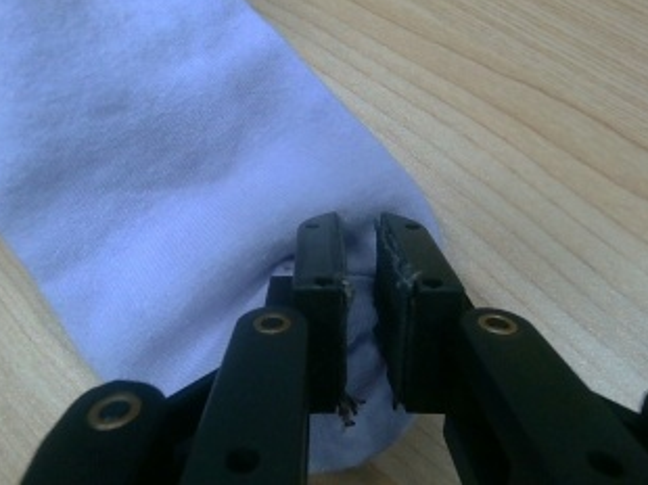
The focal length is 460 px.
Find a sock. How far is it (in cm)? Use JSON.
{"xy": [149, 128], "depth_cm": 11.6}
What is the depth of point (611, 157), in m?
0.128
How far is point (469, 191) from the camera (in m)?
0.126
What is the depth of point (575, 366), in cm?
10.6
